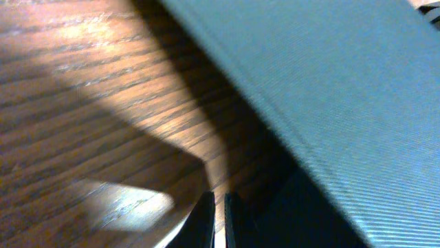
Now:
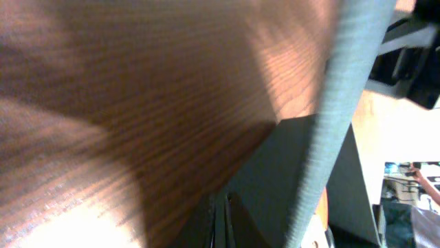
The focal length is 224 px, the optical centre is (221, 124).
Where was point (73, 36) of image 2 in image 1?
out of view
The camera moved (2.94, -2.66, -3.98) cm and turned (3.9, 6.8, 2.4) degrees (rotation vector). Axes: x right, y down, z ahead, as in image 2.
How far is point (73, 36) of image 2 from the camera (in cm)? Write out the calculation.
Match in image 1: out of view, so can't triangulate
Depth ≈ 12.5 cm
